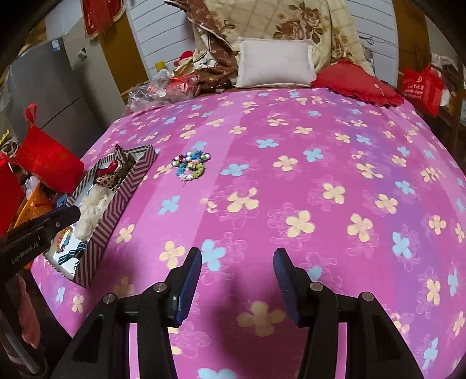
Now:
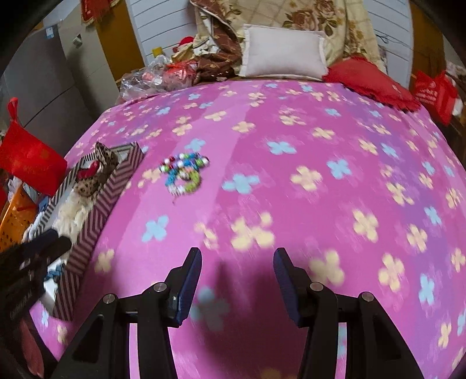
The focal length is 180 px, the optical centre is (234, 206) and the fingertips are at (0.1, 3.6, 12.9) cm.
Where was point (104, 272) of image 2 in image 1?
[124, 242]
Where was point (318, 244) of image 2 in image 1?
[293, 206]
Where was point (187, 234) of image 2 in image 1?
[194, 206]
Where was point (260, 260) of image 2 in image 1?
[248, 218]
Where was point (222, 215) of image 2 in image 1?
[220, 191]
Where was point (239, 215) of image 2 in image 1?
[233, 191]
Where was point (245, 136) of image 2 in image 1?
[239, 136]
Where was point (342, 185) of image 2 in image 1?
[315, 166]
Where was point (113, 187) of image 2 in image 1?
[133, 178]
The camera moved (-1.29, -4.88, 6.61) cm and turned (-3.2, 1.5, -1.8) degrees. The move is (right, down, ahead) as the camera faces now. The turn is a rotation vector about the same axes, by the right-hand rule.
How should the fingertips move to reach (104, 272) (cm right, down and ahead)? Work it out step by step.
Match in image 1: (124, 242)
Lens distortion: too large to triangulate
Estimated depth ≈ 17.8 cm
Right of the camera ≈ -17.1 cm
Down from the camera ≈ 8.6 cm
From the fingertips = (right, down, depth) − fingertips = (-17.1, 8.6, 17.8) − (0.1, 3.6, 12.9) = (-17.2, 5.0, 4.9) cm
Between the fingers? no
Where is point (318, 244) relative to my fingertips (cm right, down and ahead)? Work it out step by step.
Match in image 1: (293, 206)
Lens distortion: too large to triangulate
Estimated depth ≈ 16.5 cm
Right of the camera ≈ 8.5 cm
Down from the camera ≈ 3.8 cm
From the fingertips = (right, down, depth) − fingertips = (8.5, 3.8, 16.5) − (0.1, 3.6, 12.9) = (8.4, 0.2, 3.6) cm
Between the fingers? no
